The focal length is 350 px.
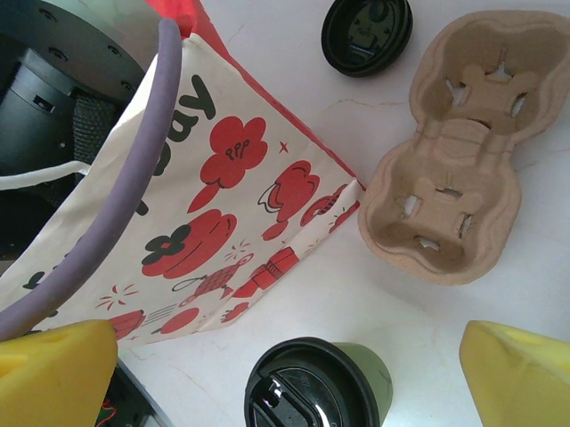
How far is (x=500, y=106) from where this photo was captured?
11.36 inches

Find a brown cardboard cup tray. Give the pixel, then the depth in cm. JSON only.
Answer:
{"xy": [443, 191], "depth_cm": 30.6}

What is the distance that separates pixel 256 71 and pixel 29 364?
44.0 centimetres

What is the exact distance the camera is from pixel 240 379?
0.367 meters

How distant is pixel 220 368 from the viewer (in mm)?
382

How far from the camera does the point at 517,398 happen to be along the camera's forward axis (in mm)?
73

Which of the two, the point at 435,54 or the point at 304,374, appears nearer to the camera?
the point at 304,374

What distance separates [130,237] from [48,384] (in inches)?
4.42

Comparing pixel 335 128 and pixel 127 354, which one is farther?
pixel 127 354

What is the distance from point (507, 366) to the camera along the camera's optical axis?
7.6 centimetres

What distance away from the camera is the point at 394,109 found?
347mm

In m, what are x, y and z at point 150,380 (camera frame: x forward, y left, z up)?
(0.428, 0.164, -0.206)

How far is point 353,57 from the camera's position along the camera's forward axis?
364 millimetres

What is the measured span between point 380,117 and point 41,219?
0.987ft

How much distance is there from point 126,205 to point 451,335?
0.273m

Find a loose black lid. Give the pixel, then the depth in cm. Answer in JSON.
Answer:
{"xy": [367, 34], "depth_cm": 35.7}

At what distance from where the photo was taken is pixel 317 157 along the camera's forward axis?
22.3 centimetres

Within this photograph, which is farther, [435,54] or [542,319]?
[435,54]

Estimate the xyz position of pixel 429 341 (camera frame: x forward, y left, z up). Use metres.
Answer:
(0.287, -0.121, -0.106)
